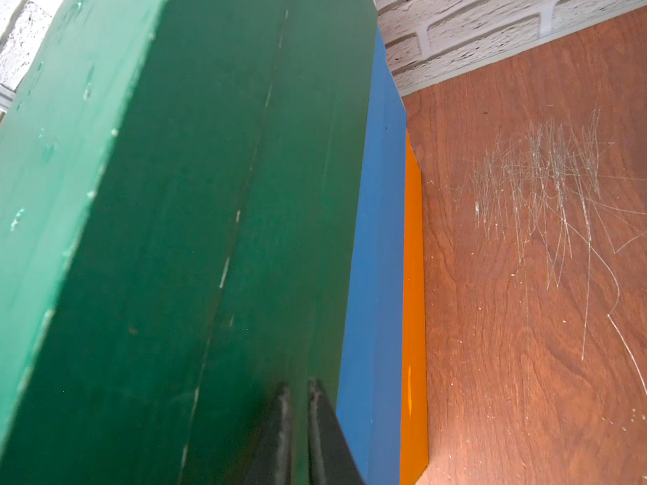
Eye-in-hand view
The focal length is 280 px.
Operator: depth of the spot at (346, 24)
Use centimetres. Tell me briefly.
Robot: 15.3cm.
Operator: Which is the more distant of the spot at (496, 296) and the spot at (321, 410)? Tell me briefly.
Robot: Probably the spot at (496, 296).
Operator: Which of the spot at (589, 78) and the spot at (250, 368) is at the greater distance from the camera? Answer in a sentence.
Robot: The spot at (589, 78) is further.
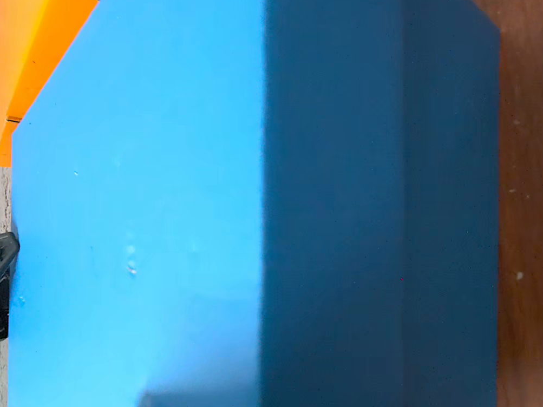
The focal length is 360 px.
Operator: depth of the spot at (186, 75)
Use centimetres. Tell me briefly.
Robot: 7.7cm.
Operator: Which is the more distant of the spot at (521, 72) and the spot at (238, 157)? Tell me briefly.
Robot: Probably the spot at (521, 72).
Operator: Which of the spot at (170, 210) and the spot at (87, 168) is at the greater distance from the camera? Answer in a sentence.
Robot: The spot at (87, 168) is further.
